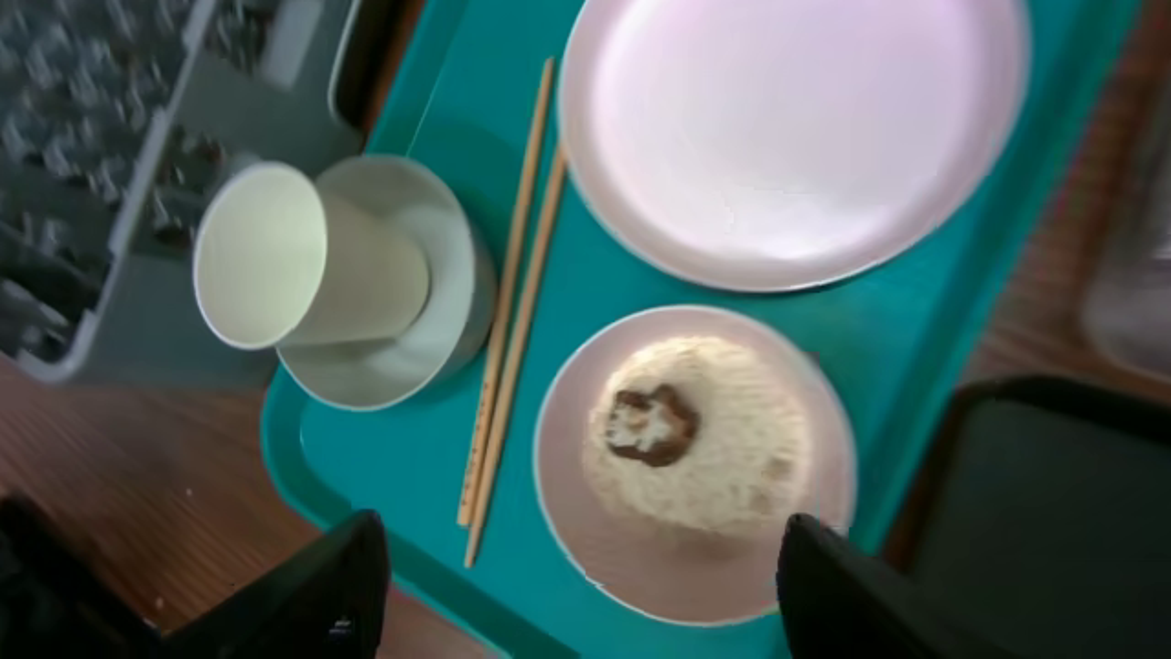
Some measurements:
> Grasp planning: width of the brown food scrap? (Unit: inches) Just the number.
1.5
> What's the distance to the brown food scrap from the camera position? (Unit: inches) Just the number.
9.5
